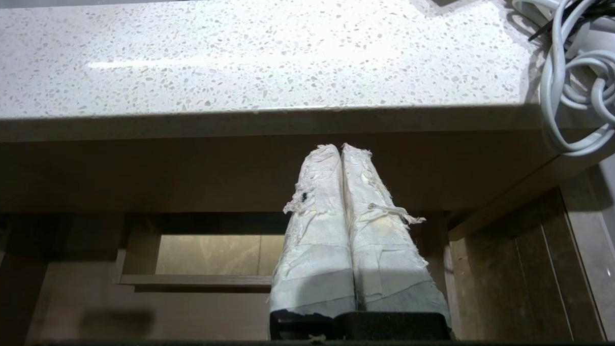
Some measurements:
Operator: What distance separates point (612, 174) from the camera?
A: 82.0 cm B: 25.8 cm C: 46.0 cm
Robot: C
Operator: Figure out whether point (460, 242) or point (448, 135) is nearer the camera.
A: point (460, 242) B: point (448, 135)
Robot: B
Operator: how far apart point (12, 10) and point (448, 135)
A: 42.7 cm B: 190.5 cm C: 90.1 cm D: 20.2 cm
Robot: A
